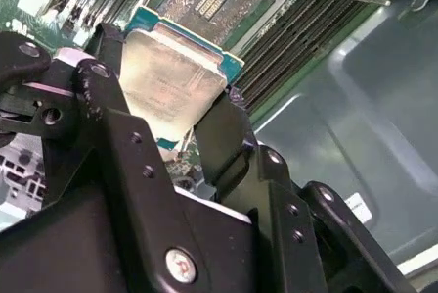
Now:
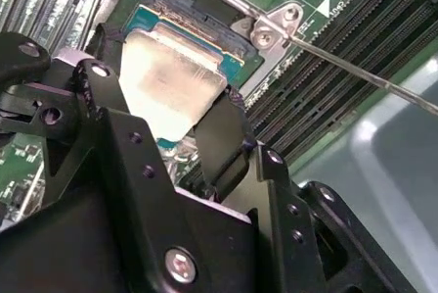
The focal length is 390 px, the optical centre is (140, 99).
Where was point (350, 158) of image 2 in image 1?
[327, 74]
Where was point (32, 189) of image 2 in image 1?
hidden
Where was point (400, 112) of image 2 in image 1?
[360, 42]
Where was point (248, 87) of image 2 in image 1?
[261, 22]
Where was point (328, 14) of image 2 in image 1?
out of view
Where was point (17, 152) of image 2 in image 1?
hidden
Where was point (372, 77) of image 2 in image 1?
out of view
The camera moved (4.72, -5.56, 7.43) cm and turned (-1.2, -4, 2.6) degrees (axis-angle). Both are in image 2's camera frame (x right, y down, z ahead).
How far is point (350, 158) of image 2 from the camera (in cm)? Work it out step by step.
In image 1: (327, 74)
Lens distortion: small
With the camera's turn undone = (327, 74) rotated by (1.2, 4, -2.6) degrees = (360, 55)
Disparity in y = 55 - 158 = -103 px
Pixels from centre = 55 - 99 = -44 px
Depth = (focal length * move down - pixels from centre * move ahead) / disparity = (390 * (-5.56) - (-44) * 7.43) / (-103) = (-2168.4 - (-326.92)) / (-103) = -1841.48 / (-103) = 17.9 cm
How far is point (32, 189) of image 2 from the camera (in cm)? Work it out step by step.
In image 1: hidden, so can't triangulate
Depth: about 21.9 cm
